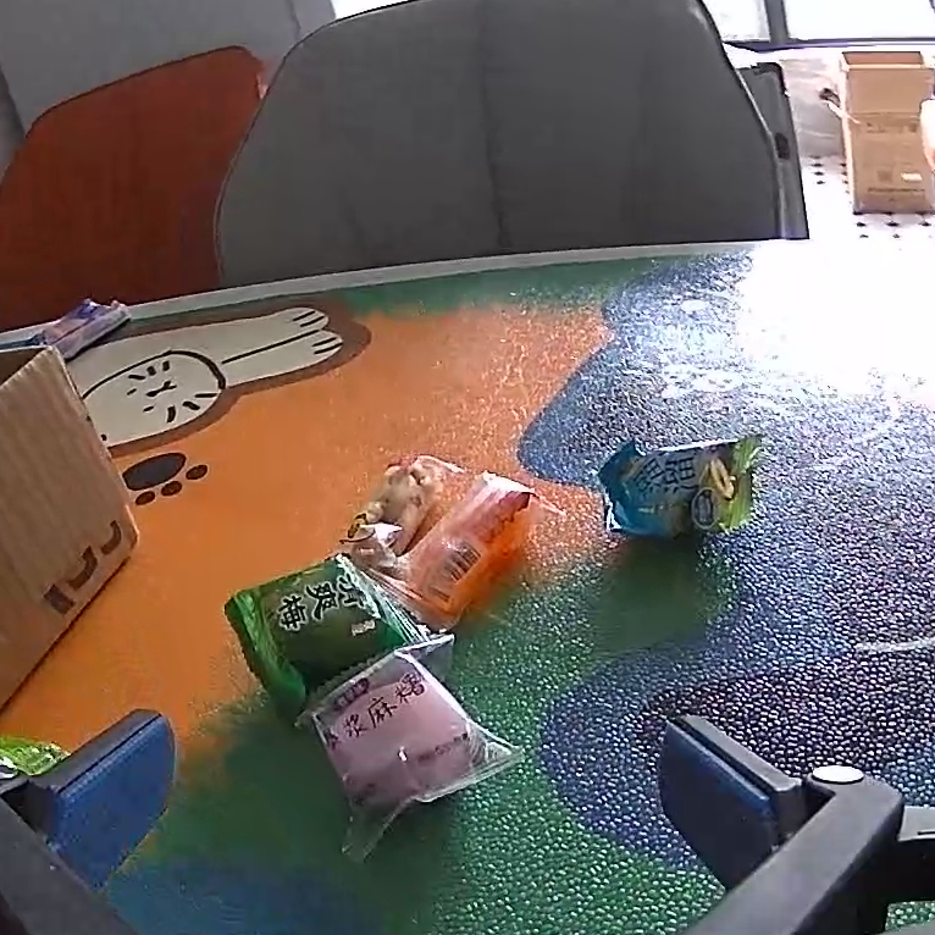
1. Does the blue snack packet span more than 1.4 cm in width?
Yes
2. With the wrist camera held in place, toward which side should the blue snack packet be moved to centre it horizontally in the image?
left
